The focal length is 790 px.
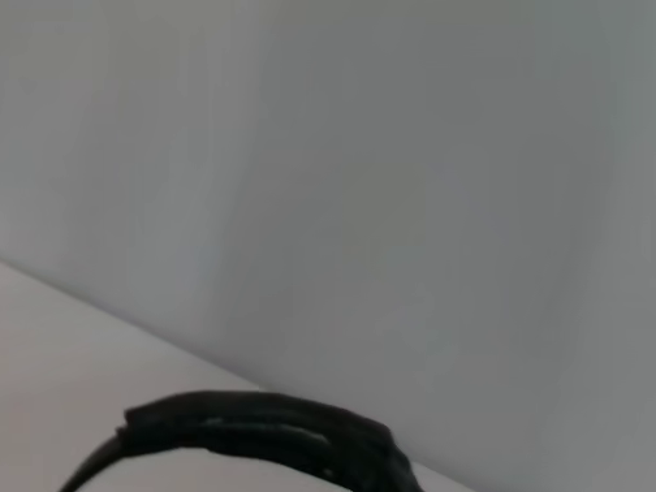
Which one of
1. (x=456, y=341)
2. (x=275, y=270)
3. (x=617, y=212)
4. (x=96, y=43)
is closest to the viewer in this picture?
(x=617, y=212)

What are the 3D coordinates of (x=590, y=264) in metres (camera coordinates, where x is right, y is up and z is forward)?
(0.148, -0.011, 0.443)

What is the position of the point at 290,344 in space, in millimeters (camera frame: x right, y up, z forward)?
(-27, -72, 583)

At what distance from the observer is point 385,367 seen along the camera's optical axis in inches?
21.08

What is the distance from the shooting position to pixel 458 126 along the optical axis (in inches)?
19.17

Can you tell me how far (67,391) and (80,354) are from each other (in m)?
0.064

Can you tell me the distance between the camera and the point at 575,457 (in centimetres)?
46.0

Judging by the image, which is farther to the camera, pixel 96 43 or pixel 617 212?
pixel 96 43

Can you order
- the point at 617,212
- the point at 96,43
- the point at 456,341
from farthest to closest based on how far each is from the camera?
the point at 96,43, the point at 456,341, the point at 617,212

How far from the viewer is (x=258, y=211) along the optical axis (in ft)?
1.941

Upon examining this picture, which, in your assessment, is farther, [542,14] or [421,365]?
[421,365]

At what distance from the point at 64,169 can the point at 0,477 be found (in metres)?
0.357

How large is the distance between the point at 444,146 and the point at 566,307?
0.409ft

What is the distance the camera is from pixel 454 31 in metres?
0.481

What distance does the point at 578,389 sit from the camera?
0.455m

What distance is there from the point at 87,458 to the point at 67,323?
224 mm

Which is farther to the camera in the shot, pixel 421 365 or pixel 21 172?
pixel 21 172

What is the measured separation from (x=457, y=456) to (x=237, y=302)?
0.206 meters

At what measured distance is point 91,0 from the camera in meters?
0.670

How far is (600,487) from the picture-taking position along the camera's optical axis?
0.453m

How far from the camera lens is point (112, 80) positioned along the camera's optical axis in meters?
0.668

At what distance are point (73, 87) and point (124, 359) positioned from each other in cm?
25.5

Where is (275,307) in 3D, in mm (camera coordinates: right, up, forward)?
(-39, -46, 590)
